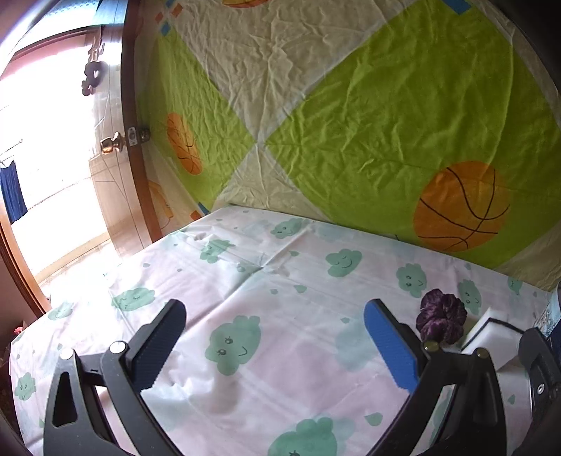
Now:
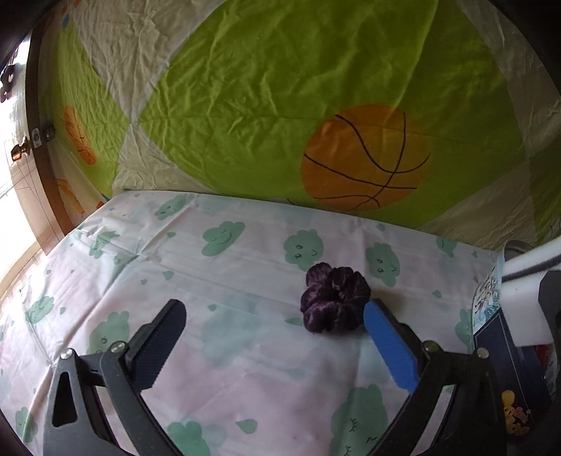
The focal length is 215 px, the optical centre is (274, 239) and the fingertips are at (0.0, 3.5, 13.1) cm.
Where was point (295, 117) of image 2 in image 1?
[417, 166]
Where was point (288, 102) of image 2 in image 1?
[413, 153]
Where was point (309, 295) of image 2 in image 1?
[426, 313]
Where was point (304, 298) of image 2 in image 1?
[421, 316]
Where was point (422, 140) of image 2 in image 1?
[505, 192]
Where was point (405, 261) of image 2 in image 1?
[484, 295]
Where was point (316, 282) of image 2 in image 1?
[432, 303]
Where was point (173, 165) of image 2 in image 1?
[297, 190]
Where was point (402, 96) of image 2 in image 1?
[494, 155]
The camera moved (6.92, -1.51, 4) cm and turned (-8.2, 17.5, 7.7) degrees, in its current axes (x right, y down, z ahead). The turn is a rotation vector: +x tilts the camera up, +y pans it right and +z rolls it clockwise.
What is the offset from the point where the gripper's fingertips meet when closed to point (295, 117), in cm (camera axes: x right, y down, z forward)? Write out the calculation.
Same point in image 1: (417, 166)
Lens distortion: too large to triangulate
Depth ≈ 19.2 cm
Right of the camera ≈ 2.2 cm
Down from the camera ≈ -12.4 cm
Offset = (right, down, depth) - fingertips = (2.2, -12.4, 19.2) - (0.0, 3.5, 13.1) = (2.2, -15.9, 6.1) cm
Between the fingers? no
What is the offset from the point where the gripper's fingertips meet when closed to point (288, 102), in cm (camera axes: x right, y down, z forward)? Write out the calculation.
Same point in image 1: (413, 153)
Lens distortion: too large to triangulate
Depth ≈ 18.3 cm
Right of the camera ≈ 1.4 cm
Down from the camera ≈ -13.7 cm
Offset = (right, down, depth) - fingertips = (1.4, -13.7, 18.3) - (0.0, 3.5, 13.1) = (1.4, -17.2, 5.2) cm
Between the fingers? no
